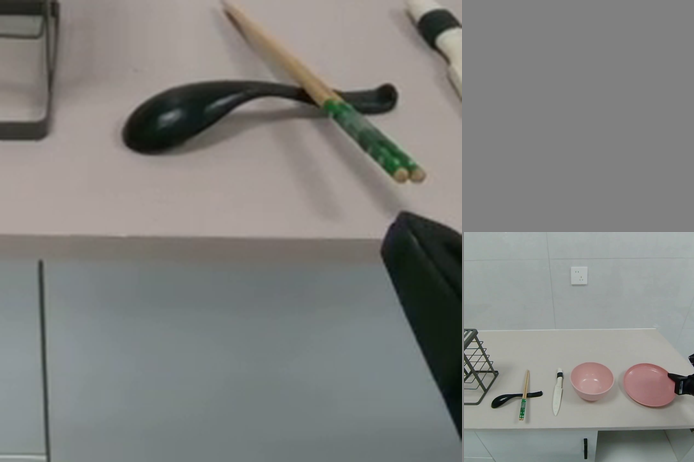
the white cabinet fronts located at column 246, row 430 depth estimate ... 49.1 cm
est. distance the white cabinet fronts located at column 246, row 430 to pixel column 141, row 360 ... 11.0 cm
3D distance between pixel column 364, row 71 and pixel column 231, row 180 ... 15.3 cm
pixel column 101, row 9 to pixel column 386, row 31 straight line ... 19.7 cm
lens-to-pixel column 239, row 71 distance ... 47.3 cm
